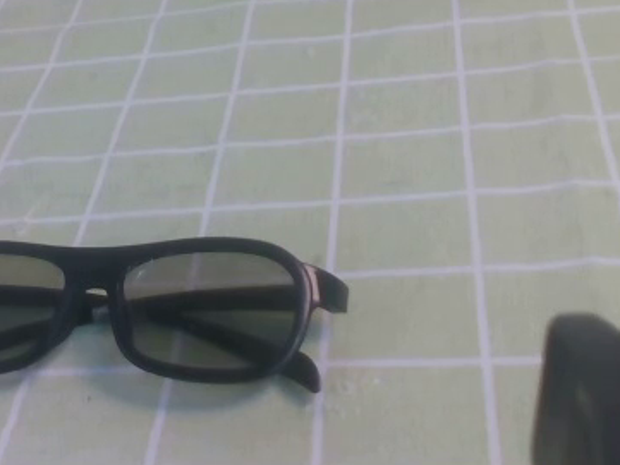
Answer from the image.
the surface at (485, 62) distance to camera: 44.3 cm
the surface at (151, 344) z-depth: 33.9 cm
distance between the surface at (151, 344) and the surface at (485, 62): 19.5 cm
the surface at (498, 352)-to-surface at (74, 47) depth gap: 18.5 cm
farthest of the surface at (308, 172) and the surface at (619, 294): The surface at (308, 172)
Euclidean distance the surface at (74, 47) to the surface at (619, 294): 29.4 cm
range to the surface at (337, 354): 32.9 cm
Euclidean distance the surface at (498, 352) to the surface at (308, 172): 11.6 cm
